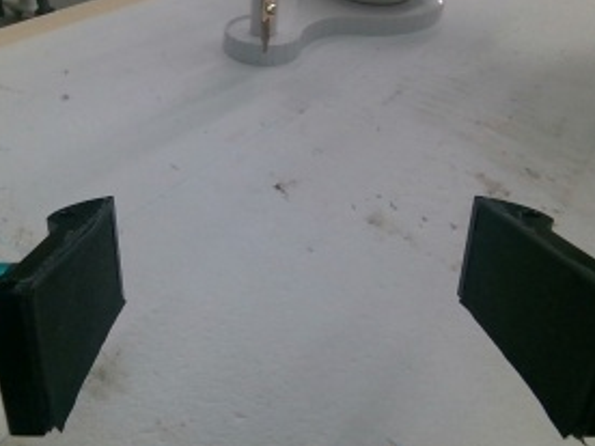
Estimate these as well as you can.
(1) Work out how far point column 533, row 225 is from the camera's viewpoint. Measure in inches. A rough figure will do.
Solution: 4
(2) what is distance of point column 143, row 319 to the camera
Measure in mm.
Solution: 179
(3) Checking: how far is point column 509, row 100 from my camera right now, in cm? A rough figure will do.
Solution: 34
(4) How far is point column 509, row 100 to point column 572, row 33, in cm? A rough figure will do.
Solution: 17
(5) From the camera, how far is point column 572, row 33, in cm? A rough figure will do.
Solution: 45
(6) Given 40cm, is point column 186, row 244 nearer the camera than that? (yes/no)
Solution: Yes.
